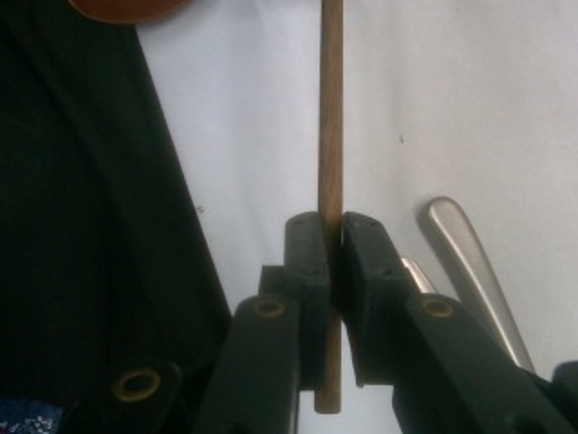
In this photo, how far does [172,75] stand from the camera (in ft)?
0.563

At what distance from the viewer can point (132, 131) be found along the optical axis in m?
0.172

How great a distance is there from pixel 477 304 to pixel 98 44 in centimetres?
20.1

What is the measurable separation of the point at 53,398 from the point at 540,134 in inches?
9.62

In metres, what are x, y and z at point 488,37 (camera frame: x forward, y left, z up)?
(0.180, -0.093, 0.084)

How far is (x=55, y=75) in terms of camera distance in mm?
189

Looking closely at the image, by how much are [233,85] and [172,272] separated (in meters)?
0.085

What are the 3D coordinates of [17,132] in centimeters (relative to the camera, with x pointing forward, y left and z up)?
(17.8, 12.2, 3.8)

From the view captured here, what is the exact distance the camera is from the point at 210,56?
17.3cm

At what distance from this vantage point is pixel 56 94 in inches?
7.42

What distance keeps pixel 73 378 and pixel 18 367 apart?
0.072ft

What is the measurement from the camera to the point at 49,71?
0.191 m

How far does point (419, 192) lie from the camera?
0.173 m

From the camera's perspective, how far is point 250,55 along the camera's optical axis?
174mm

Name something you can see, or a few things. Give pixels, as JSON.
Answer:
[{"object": "thin brown wooden stick", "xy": [329, 116]}]
